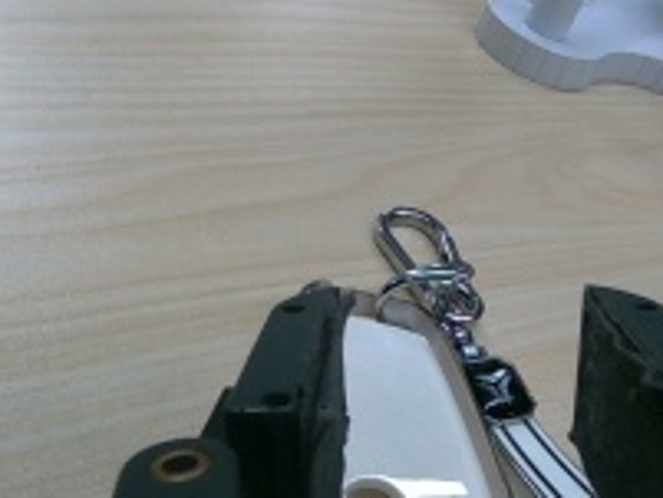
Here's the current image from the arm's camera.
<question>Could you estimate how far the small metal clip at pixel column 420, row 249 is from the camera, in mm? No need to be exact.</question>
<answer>Roughly 205mm.</answer>
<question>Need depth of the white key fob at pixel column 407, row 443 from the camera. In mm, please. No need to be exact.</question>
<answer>Its depth is about 141mm.</answer>
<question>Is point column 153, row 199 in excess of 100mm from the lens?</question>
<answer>Yes.</answer>
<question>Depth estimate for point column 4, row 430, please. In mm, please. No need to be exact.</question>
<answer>Roughly 136mm.</answer>
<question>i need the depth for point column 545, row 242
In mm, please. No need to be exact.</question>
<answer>The camera is 224mm from point column 545, row 242.</answer>
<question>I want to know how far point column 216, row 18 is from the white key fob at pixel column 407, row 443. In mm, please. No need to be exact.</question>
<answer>~185mm</answer>
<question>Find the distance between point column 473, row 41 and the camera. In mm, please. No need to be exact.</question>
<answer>Point column 473, row 41 sits about 319mm away.</answer>
